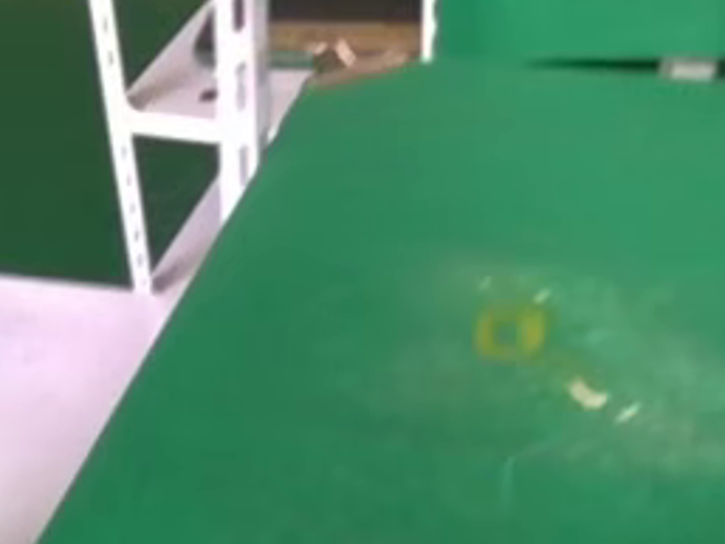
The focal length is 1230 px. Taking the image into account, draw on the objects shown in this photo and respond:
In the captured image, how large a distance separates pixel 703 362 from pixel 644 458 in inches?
2.90

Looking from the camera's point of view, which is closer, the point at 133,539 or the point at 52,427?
the point at 133,539

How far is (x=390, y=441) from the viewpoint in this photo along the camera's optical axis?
0.522m

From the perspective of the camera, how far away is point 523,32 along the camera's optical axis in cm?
136.1

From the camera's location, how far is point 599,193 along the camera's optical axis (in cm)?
68.1

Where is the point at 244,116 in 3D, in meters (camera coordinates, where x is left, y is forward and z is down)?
(0.070, 0.727, -0.089)

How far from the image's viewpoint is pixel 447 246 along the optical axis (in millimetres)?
638

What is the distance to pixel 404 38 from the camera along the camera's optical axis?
5.988 feet

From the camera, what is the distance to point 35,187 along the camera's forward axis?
2.301 metres

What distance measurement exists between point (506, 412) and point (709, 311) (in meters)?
0.125

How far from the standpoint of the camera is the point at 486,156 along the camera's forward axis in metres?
0.708

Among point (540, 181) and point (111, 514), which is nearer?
point (111, 514)

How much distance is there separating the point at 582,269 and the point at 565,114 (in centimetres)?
15.4

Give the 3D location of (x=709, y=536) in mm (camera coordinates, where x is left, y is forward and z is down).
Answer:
(-135, 482, 104)

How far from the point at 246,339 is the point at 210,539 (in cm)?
12.6

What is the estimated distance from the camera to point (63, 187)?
230.1 centimetres

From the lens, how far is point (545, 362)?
56.5cm

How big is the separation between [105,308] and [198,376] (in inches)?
10.27

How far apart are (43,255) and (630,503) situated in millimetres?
1761

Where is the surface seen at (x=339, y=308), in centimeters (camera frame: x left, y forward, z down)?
(1.2, 59.6, 1.9)
